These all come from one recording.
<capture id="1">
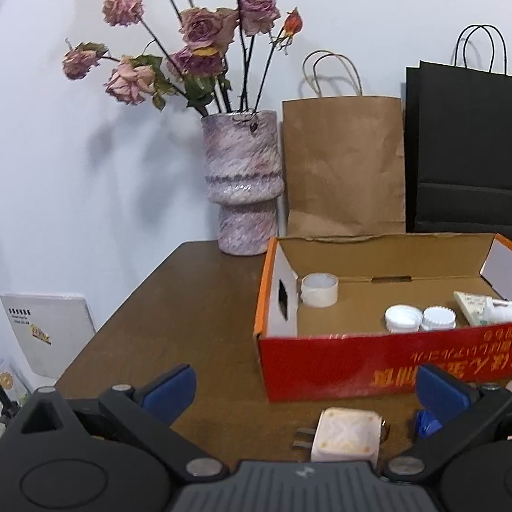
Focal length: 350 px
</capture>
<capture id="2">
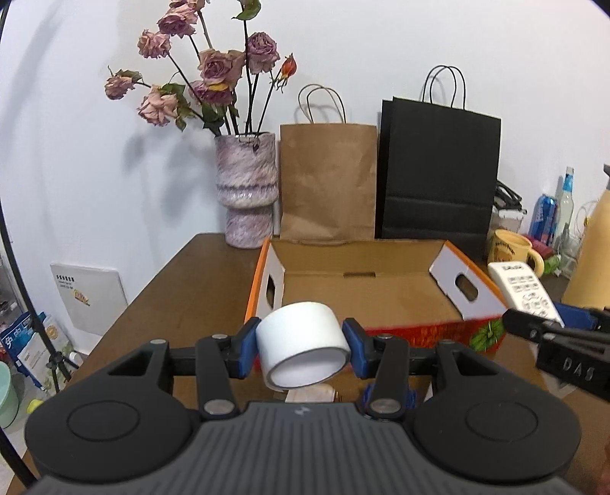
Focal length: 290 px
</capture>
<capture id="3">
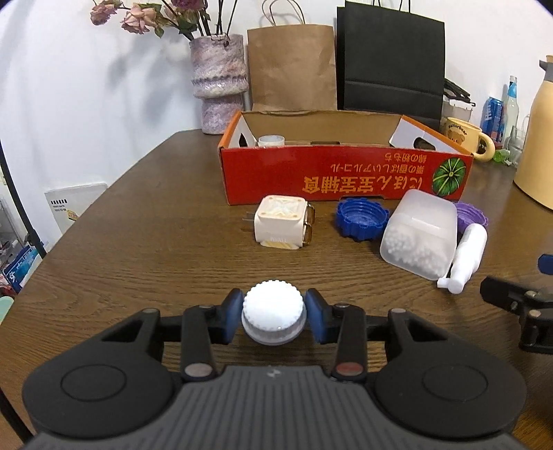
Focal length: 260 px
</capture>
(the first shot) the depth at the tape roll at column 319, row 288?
431 mm, roughly.
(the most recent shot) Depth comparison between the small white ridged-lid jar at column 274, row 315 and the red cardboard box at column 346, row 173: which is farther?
The red cardboard box is further.
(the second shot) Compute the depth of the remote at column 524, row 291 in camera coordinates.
I'd say 177 mm.
